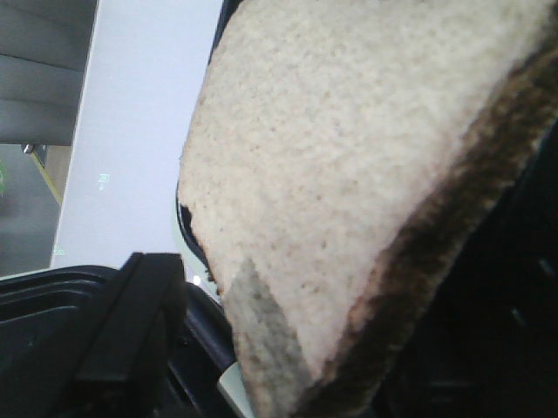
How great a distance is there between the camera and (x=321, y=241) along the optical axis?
0.292 feet

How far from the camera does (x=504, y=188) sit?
0.073 meters

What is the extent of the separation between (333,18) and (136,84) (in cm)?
29.7

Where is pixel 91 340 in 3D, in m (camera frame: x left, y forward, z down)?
(0.033, 0.075, 0.026)

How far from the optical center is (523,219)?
0.096m

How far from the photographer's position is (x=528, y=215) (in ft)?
0.314

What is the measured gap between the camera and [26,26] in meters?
1.144

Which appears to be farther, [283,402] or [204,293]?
[204,293]

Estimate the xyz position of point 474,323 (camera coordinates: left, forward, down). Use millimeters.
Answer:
(-37, 83, 26)

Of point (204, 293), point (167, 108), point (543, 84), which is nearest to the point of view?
point (543, 84)

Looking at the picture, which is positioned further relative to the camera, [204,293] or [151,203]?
[151,203]

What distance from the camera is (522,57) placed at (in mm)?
67

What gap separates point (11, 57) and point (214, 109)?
1271mm

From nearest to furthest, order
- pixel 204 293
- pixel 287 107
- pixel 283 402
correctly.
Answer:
1. pixel 283 402
2. pixel 287 107
3. pixel 204 293

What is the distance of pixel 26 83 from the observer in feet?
3.855

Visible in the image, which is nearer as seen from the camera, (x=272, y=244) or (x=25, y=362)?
(x=25, y=362)

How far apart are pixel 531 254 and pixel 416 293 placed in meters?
0.036

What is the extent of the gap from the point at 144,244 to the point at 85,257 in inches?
4.97

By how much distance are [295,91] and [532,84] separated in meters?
0.058

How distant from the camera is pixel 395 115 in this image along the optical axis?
8.2cm

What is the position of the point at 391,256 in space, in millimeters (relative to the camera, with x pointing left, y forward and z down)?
(-20, 75, 12)

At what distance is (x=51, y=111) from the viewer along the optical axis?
119.4 centimetres

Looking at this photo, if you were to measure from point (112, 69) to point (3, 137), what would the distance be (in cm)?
87.1
